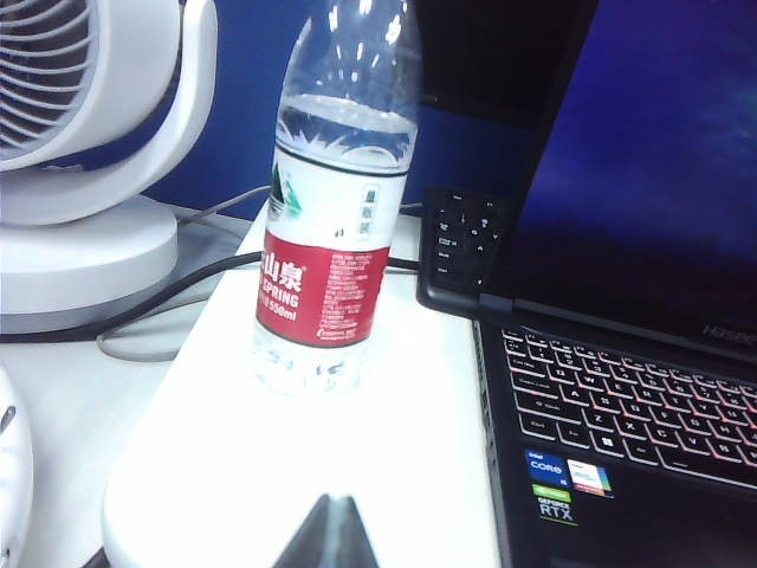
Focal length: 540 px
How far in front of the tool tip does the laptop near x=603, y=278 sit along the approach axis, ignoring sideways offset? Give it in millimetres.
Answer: 265
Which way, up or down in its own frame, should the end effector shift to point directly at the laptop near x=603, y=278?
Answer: down
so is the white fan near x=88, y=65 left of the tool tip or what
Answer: yes
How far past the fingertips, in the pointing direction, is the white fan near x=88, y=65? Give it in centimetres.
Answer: 25
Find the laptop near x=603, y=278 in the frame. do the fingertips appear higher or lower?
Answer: lower
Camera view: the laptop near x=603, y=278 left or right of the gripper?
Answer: right
